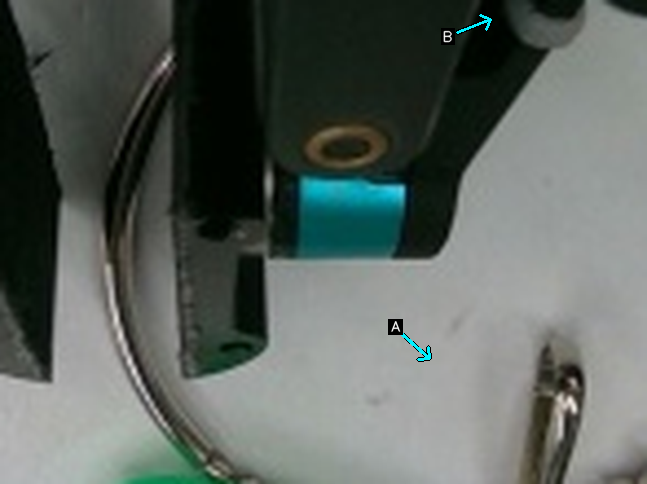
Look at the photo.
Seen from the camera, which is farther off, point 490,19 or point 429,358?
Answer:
point 429,358
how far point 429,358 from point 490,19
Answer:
5.7 centimetres
